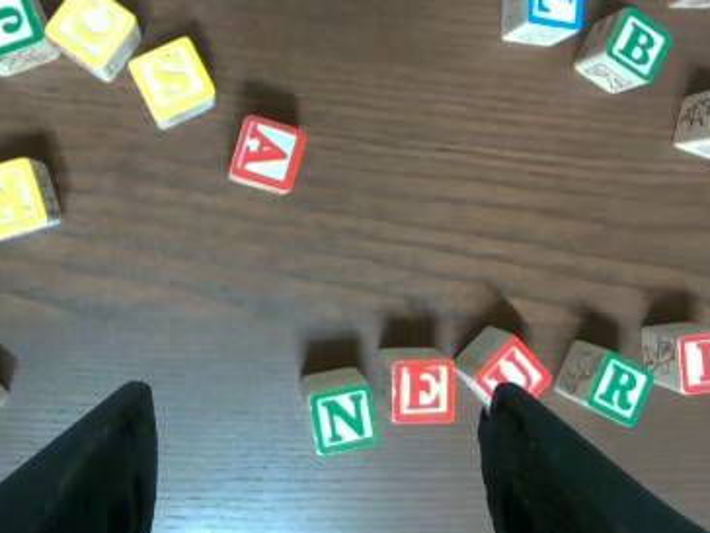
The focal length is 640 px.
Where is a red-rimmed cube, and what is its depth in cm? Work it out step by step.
Position in the image: (264, 157)
Edge pixels: (258, 188), (278, 123)
Apparent size = sqrt((278 - 258)^2 + (188 - 123)^2) = 68 px
Physical size ≈ 3.1 cm
Depth = focal length * physical size / apparent size = 640 * 3.1 / 68 = 29.2 cm
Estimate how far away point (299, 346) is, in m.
0.32
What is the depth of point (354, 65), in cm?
32.9
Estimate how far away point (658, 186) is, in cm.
35.4
